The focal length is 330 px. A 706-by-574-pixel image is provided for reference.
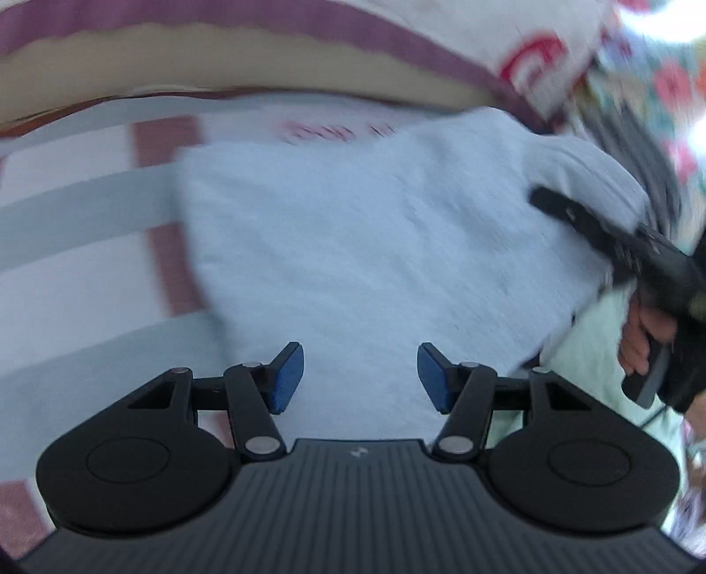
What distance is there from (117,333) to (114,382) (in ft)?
0.12

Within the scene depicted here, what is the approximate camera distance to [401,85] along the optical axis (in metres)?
0.43

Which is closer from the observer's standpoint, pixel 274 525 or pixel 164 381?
pixel 274 525

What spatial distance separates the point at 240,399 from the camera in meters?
0.08

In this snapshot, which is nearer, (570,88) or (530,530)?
(530,530)

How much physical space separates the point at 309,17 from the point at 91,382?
0.40 metres

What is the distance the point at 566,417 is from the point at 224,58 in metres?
0.41

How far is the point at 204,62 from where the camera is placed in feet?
0.88

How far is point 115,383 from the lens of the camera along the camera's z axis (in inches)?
6.63

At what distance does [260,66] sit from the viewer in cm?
31.1

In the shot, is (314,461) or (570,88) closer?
(314,461)

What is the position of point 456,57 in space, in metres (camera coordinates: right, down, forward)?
(0.161, -0.365, 0.413)

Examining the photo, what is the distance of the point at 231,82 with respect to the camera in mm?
314

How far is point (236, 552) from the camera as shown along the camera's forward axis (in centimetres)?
3.5

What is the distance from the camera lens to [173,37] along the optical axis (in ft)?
0.71

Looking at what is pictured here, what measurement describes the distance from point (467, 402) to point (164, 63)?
38.5 cm

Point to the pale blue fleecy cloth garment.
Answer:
(375, 247)

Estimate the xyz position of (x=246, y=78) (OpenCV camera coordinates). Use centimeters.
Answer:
(-13.0, -24.7, 31.8)
